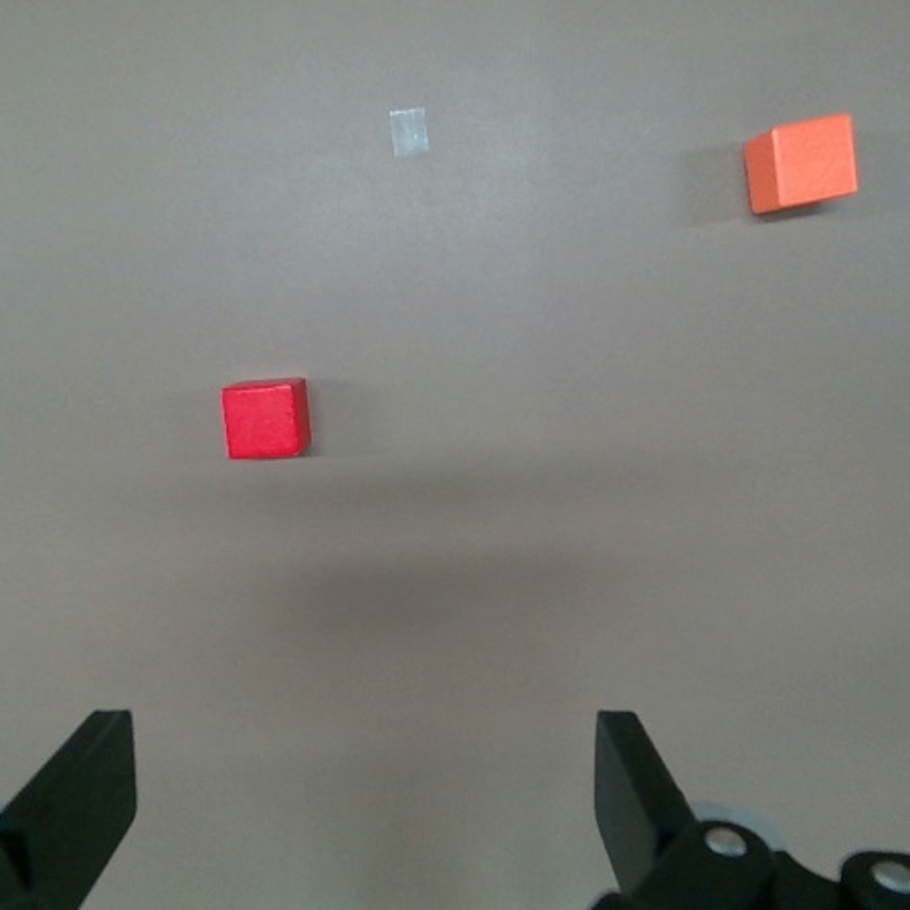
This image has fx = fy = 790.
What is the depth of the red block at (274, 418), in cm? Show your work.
Physical size ≈ 5.5 cm
Opposite edges: (226, 423), (308, 415)
Apparent size = √((308 - 226)² + (423 - 415)²) = 82 px
Distance from the camera = focal length × physical size / apparent size = 790 × 5.5 / 82 = 53.0 cm
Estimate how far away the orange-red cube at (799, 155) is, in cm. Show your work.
Physical size ≈ 5.0 cm
Opposite edges: (794, 124), (809, 204)
Apparent size = √((809 - 794)² + (204 - 124)²) = 81 px
Distance from the camera = focal length × physical size / apparent size = 790 × 5.0 / 81 = 48.8 cm
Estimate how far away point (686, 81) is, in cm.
52.5
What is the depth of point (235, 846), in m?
0.628
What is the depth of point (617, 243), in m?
0.543
